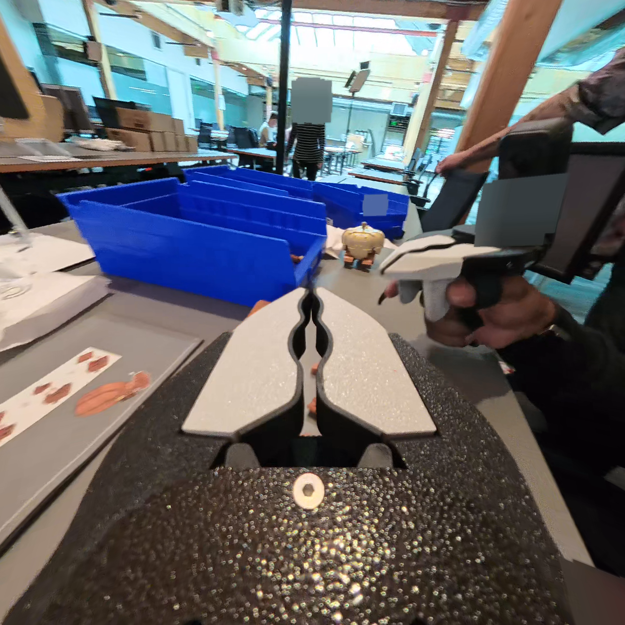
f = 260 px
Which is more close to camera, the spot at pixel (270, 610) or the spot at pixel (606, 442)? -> The spot at pixel (270, 610).
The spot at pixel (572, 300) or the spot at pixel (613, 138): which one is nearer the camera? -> The spot at pixel (613, 138).
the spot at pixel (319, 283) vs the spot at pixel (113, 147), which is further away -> The spot at pixel (113, 147).
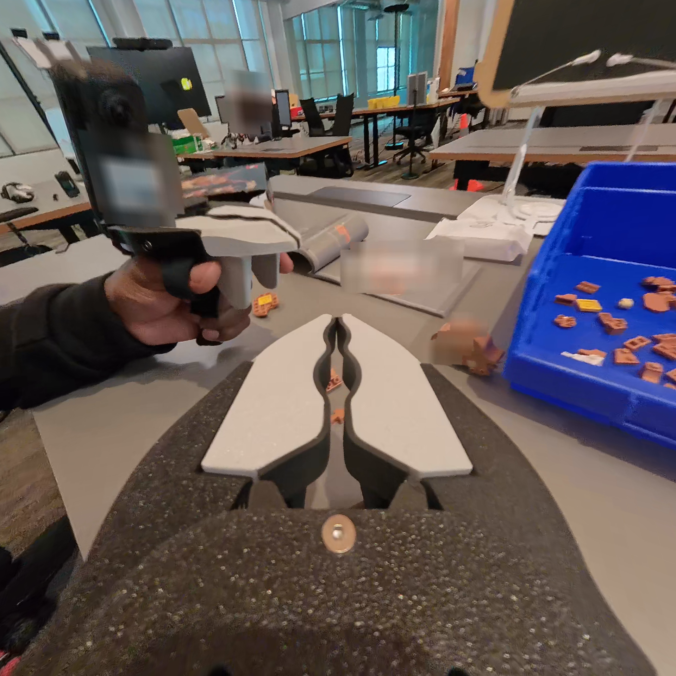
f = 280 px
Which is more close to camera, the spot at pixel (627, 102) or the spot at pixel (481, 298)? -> The spot at pixel (481, 298).
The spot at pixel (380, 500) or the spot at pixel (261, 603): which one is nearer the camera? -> The spot at pixel (261, 603).
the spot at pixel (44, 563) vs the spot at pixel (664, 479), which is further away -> The spot at pixel (44, 563).
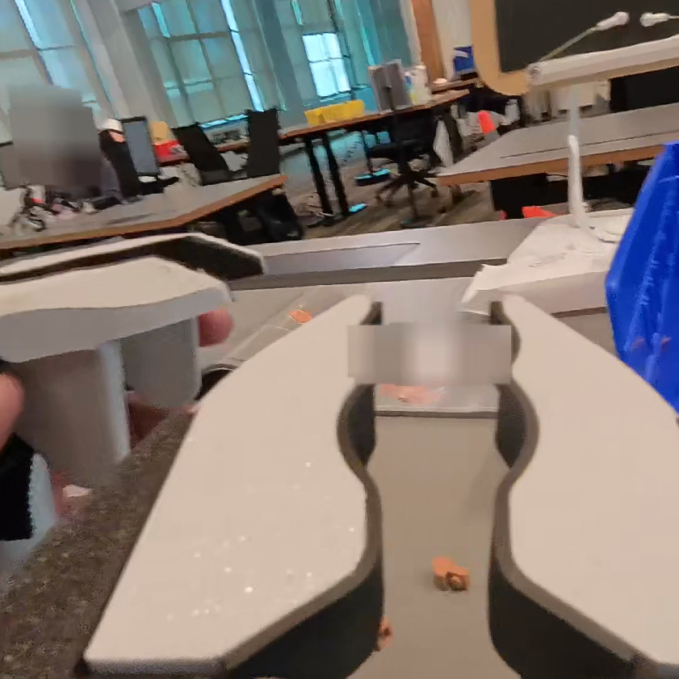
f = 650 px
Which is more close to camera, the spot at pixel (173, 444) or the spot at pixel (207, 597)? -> The spot at pixel (207, 597).
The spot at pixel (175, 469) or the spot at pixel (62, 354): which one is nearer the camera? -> The spot at pixel (175, 469).
